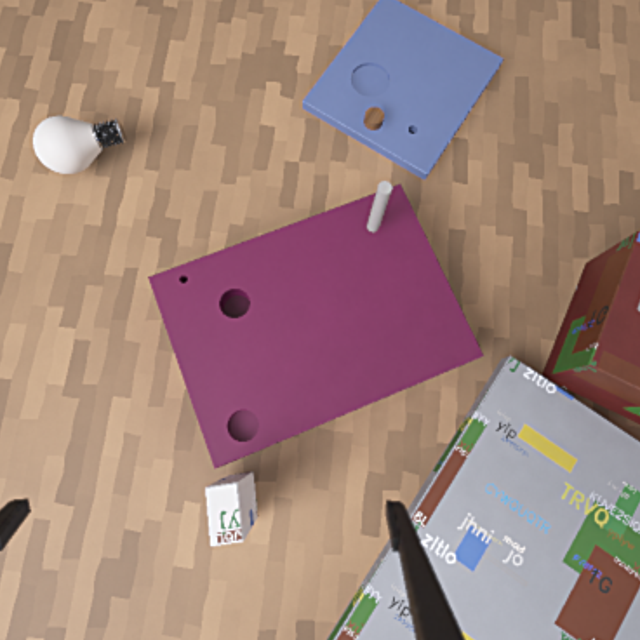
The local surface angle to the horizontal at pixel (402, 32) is 0 degrees.
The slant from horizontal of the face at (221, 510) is 0 degrees.
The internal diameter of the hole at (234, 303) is 2 centimeters.
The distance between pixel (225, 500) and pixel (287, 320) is 11 centimeters.
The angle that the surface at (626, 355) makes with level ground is 0 degrees.
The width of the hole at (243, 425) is 2 centimeters.
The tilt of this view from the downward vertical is 13 degrees.
